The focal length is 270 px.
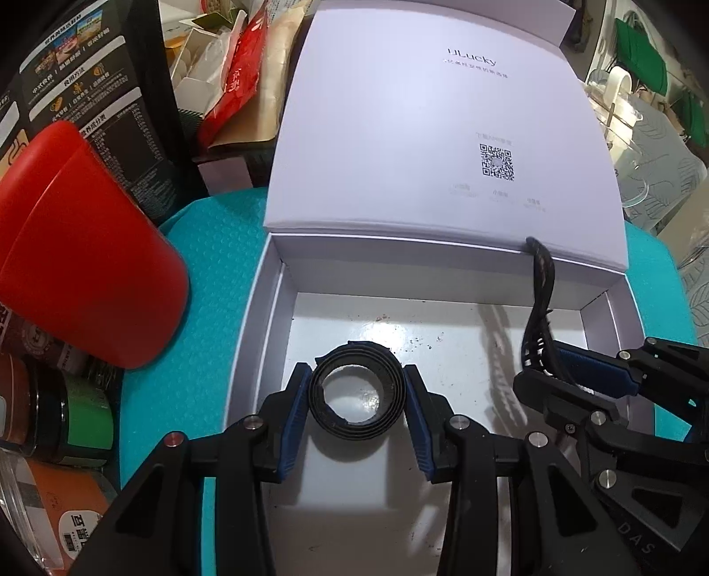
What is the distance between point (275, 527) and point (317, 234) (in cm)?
15.3

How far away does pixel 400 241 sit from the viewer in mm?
117

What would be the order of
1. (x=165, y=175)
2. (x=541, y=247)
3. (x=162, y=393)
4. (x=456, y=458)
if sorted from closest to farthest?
(x=456, y=458), (x=541, y=247), (x=162, y=393), (x=165, y=175)

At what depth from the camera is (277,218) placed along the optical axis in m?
0.12

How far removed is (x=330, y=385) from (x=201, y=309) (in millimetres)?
100

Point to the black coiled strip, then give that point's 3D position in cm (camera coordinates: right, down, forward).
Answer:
(357, 390), at (0.2, 4.8, 13.9)

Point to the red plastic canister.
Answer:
[84,248]

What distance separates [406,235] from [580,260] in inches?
4.04

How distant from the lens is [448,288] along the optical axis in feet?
0.48

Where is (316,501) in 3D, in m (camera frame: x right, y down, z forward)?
(-0.019, 0.104, 0.111)

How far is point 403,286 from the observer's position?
148mm

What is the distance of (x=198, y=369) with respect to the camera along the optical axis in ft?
0.48

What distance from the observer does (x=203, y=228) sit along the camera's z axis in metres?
0.19

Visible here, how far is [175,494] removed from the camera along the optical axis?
0.141 ft

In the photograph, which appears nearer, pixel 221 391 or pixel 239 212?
pixel 221 391

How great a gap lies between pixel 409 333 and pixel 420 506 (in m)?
0.10

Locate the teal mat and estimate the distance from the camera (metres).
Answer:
(213, 248), 0.181 metres

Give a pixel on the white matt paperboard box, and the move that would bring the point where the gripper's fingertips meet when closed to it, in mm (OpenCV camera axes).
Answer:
[443,133], offset (45, -117, -19)

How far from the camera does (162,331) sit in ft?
0.47

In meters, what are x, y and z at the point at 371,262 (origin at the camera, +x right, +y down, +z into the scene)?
(0.009, -0.018, 0.132)

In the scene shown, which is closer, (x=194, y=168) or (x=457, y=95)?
(x=457, y=95)
